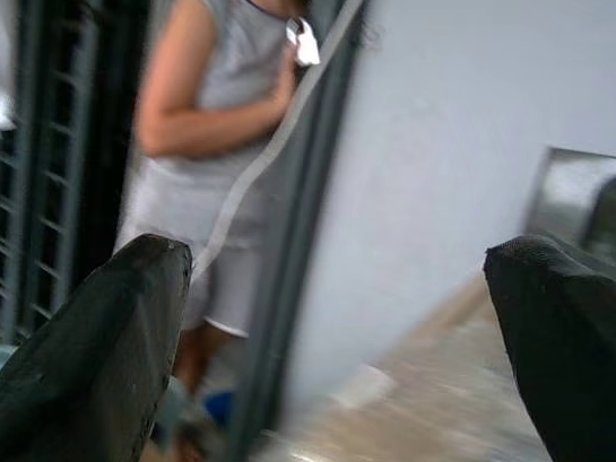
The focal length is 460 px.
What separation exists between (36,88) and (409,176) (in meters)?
1.009

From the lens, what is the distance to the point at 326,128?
0.768 m

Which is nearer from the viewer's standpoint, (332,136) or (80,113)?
(332,136)

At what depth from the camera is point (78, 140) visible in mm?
1140

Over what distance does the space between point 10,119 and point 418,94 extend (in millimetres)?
1113

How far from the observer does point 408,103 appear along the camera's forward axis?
0.706 m

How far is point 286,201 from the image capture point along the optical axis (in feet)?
2.728

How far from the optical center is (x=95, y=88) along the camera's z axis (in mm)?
1097

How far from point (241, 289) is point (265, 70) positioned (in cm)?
40.5

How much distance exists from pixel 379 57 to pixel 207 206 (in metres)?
0.389

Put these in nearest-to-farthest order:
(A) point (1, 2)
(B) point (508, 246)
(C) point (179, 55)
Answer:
(B) point (508, 246), (C) point (179, 55), (A) point (1, 2)

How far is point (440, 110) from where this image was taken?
2.223 feet

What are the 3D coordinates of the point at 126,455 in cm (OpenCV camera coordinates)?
(-2.8, 3.4, 7.0)

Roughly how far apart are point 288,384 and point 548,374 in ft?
2.795

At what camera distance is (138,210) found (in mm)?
832

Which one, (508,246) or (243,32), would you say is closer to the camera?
(508,246)

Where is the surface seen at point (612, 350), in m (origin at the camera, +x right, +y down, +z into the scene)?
(0.042, 0.017, 0.064)

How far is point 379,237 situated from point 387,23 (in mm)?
343

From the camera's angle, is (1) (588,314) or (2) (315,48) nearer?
(1) (588,314)

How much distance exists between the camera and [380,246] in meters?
0.777

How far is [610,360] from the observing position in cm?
6.4

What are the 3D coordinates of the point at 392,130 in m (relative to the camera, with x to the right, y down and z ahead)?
(0.135, -0.161, 0.728)

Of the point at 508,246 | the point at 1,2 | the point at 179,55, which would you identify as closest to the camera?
the point at 508,246
